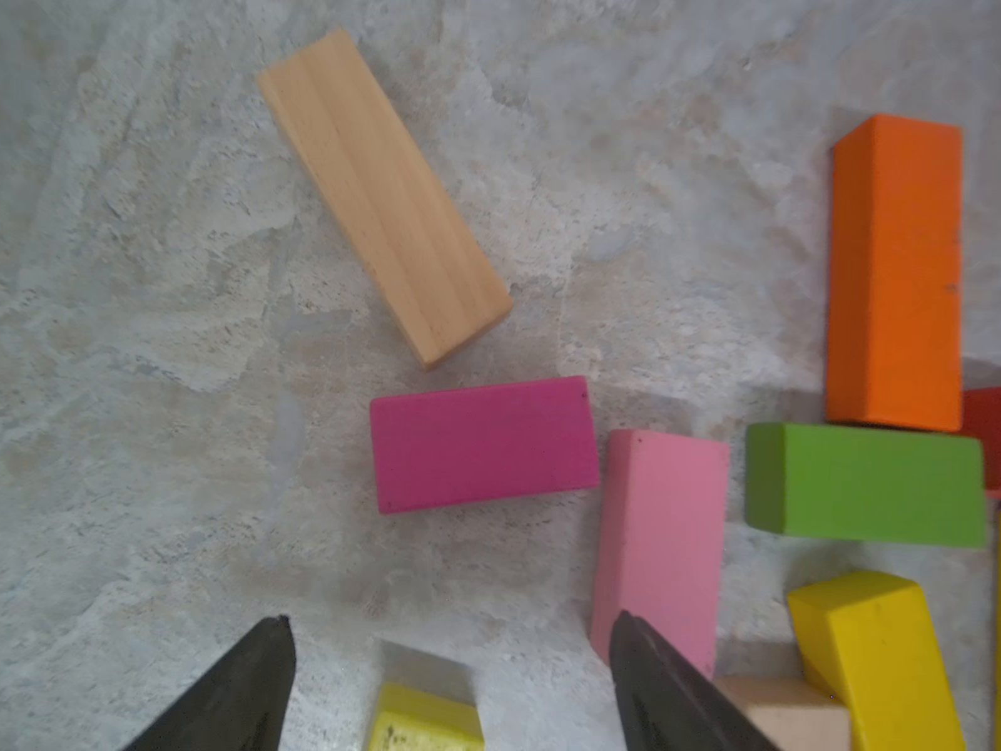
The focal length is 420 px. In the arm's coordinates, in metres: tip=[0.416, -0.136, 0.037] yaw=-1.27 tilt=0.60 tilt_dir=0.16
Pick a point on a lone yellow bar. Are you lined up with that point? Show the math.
Lone yellow bar: pixel (423, 715)
Spot straight below the gripper: (448, 599)
Gap right in the picture ~ -0.006 m
Gap up in the picture ~ -0.024 m
Picture right, in the arm's axes = (cos(yaw), sin(yaw)) = (cos(-1.27), sin(-1.27)) = (0.296, -0.955)
Picture up, in the arm's axes = (-sin(yaw), cos(yaw)) = (0.955, 0.296)
Move = gap right * picture right + gap up * picture up = -0.006 * (0.296, -0.955) + (-0.024) * (0.955, 0.296) = (-0.025, -0.001) m
Target = tip + move = (0.416, -0.136) + (-0.025, -0.001) = (0.391, -0.137) m
Length of the move = sqrt((-0.025)**2 + (-0.001)**2) = 0.025 m
Lined up (within 0.02 m)? 0.025 >= 0.02, so no
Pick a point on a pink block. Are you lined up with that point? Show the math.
Pink block: pixel (659, 539)
Spot straight below the gripper: (448, 599)
Gap right in the picture ~ 0.053 m
Gap up in the picture ~ 0.016 m
Picture right, in the arm's axes = (cos(yaw), sin(yaw)) = (cos(-1.27), sin(-1.27)) = (0.296, -0.955)
Picture up, in the arm's axes = (-sin(yaw), cos(yaw)) = (0.955, 0.296)
Move = gap right * picture right + gap up * picture up = 0.053 * (0.296, -0.955) + 0.016 * (0.955, 0.296) = (0.031, -0.046) m
Target = tip + move = (0.416, -0.136) + (0.031, -0.046) = (0.447, -0.182) m
Length of the move = sqrt(0.031**2 + (-0.046)**2) = 0.055 m
Lined up (within 0.02 m)? 0.055 >= 0.02, so no
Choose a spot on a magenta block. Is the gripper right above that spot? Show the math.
Magenta block: pixel (484, 445)
Spot straight below the gripper: (448, 599)
Gap right in the picture ~ 0.009 m
Gap up in the picture ~ 0.038 m
Picture right, in the arm's axes = (cos(yaw), sin(yaw)) = (cos(-1.27), sin(-1.27)) = (0.296, -0.955)
Picture up, in the arm's axes = (-sin(yaw), cos(yaw)) = (0.955, 0.296)
Move = gap right * picture right + gap up * picture up = 0.009 * (0.296, -0.955) + 0.038 * (0.955, 0.296) = (0.039, 0.003) m
Target = tip + move = (0.416, -0.136) + (0.039, 0.003) = (0.455, -0.133) m
Length of the move = sqrt(0.039**2 + 0.003**2) = 0.039 m
Lined up (within 0.02 m)? 0.039 >= 0.02, so no
